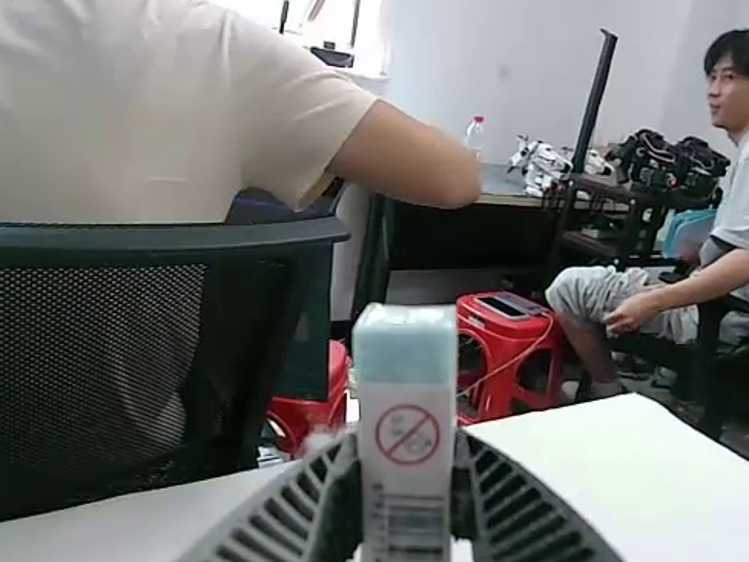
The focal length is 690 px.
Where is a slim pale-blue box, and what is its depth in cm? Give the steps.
Location: (405, 390)
Endpoints: (362, 484), (450, 484)
Span in pixels = 450 − 362 = 88 px
Actual span ≈ 1.5 cm
Distance = focal length × actual span / span in pixels = 690 × 1.5 / 88 = 11.8 cm
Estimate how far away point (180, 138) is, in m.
0.568
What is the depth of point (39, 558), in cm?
42.4
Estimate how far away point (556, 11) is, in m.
2.896
